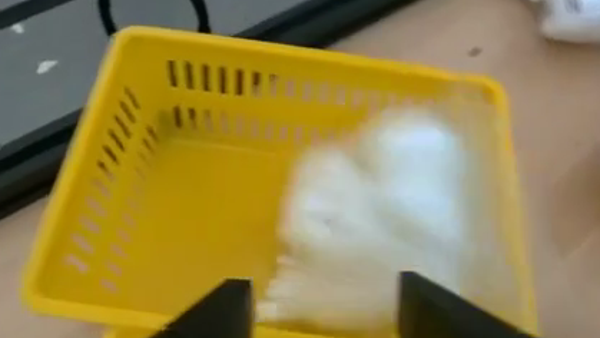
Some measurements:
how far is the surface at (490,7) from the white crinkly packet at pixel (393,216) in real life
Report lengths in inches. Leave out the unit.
7.4
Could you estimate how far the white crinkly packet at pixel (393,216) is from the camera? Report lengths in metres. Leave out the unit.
0.164
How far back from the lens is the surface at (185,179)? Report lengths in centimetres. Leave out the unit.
20.9
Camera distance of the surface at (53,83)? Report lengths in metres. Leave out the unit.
1.247
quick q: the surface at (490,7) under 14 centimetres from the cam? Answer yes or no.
no
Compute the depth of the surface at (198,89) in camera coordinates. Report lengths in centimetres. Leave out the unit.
19.8
